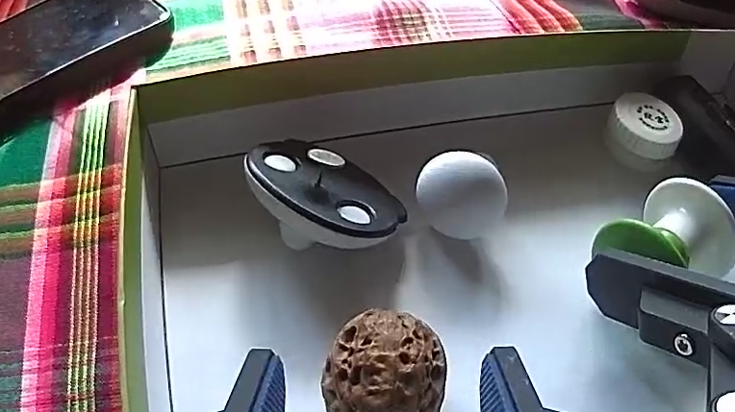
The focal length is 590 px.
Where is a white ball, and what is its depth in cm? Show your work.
Location: (463, 196)
Edge pixels: (441, 153), (482, 235)
Size in pixels = sqrt((482 - 441)^2 + (235 - 153)^2) = 92 px
True size ≈ 2.6 cm
Depth = focal length * true size / size in pixels = 590 * 2.6 / 92 = 16.7 cm
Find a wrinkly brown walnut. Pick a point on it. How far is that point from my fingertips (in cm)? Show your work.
Where the fingertips would meet: at (378, 367), depth ≈ 13.1 cm
Wrinkly brown walnut: at (382, 377), depth ≈ 11.7 cm
Ahead = object depth - fingertip depth = 11.7 - 13.1 = -1.4 cm
Right of the fingertips ≈ 0.1 cm
Down from the fingertips ≈ -0.1 cm
Distance = sqrt(ahead^2 + right^2 + down^2) = sqrt((-1.4)^2 + 0.1^2 + (-0.1)^2) = 1.4 cm
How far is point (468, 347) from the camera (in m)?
0.15
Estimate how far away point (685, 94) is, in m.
0.20
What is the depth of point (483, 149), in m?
0.20
